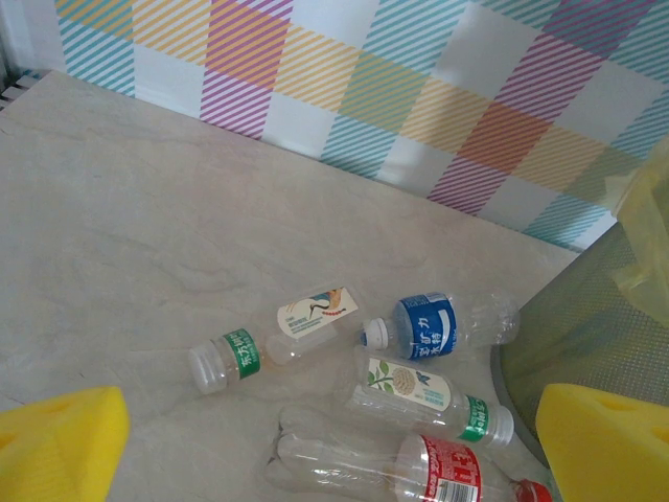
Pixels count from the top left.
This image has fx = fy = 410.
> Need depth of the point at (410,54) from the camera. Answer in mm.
~475 mm.
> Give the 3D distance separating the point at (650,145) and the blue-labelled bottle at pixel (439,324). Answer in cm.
~39.8 cm.
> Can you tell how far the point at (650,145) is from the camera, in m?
~0.531 m.
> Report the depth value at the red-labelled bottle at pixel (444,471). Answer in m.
~0.311 m.
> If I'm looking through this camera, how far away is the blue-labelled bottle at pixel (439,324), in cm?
~40.1 cm.
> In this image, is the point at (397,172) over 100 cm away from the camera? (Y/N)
N.
